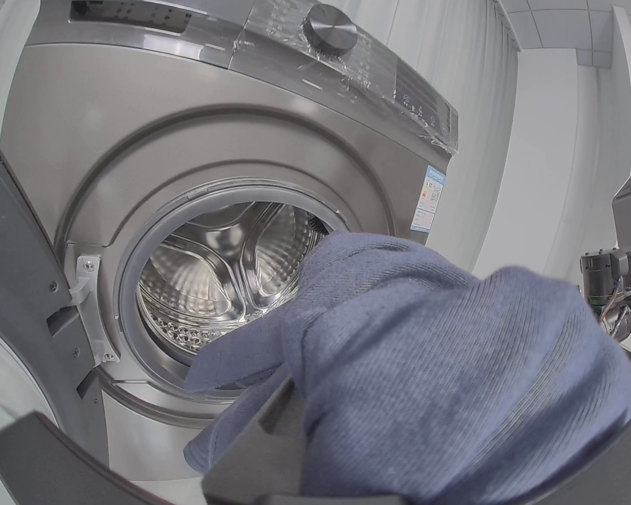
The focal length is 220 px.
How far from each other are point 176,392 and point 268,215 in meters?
0.404

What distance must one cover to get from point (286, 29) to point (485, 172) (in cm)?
218.1

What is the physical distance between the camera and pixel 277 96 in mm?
181

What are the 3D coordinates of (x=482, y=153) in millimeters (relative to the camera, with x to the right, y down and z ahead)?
(1401, -818, 1474)

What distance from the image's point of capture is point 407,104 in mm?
245

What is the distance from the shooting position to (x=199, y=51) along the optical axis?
134mm

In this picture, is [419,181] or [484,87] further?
[484,87]

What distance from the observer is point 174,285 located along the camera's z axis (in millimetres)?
480

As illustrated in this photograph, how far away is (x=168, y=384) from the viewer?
0.244m

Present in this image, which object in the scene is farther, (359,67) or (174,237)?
(174,237)

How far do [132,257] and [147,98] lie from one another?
0.139 metres

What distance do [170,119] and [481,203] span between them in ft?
7.539

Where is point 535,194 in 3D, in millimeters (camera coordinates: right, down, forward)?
(2205, -553, 1584)

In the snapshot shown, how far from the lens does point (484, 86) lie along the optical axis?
1209 millimetres

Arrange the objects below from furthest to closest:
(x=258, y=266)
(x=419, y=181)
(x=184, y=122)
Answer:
(x=258, y=266), (x=419, y=181), (x=184, y=122)

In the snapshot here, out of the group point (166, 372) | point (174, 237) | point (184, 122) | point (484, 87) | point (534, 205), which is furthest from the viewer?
point (534, 205)

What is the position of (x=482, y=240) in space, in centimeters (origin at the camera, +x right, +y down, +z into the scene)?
(181.1, -10.8, 205.1)

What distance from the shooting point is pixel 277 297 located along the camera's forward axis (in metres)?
0.627

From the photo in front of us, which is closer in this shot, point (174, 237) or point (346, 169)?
point (346, 169)

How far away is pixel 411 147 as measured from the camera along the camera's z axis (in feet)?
0.927

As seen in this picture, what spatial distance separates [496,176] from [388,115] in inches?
93.87

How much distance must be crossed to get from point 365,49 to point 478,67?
188.5 centimetres

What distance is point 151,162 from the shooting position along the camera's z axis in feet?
0.541
